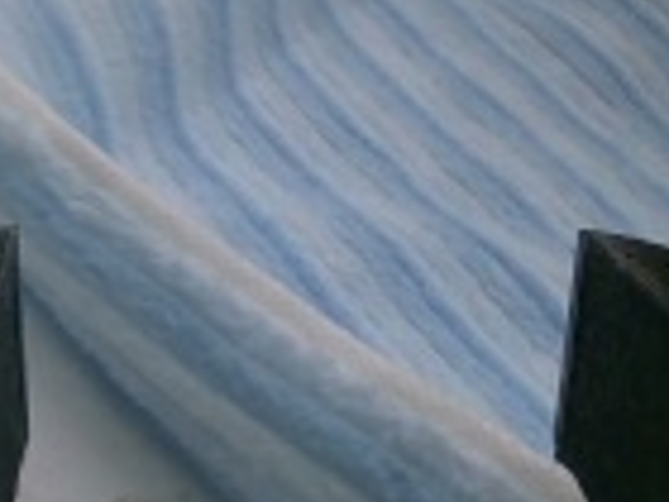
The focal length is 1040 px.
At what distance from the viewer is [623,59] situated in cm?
27.5

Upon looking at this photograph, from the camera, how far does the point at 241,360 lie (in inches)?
5.00

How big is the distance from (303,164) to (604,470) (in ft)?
0.393

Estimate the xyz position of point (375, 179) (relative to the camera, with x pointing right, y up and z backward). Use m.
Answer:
(0.007, 0.014, -0.212)

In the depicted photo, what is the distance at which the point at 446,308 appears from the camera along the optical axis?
19.5 centimetres

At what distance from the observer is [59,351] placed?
0.159 meters

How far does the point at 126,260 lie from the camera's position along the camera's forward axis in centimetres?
14.1

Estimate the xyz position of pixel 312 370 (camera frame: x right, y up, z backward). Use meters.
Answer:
(-0.003, -0.014, -0.121)

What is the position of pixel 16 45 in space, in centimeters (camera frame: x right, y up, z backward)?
(-6.1, 3.9, -19.3)

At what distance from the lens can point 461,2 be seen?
26.9 cm

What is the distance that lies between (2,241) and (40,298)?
0.070m

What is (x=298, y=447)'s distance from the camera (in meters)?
0.124

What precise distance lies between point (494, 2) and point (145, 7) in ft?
0.344

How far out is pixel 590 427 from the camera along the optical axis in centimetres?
10.0

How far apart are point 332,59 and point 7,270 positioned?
5.96 inches

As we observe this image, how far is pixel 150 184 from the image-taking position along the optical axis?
189 millimetres
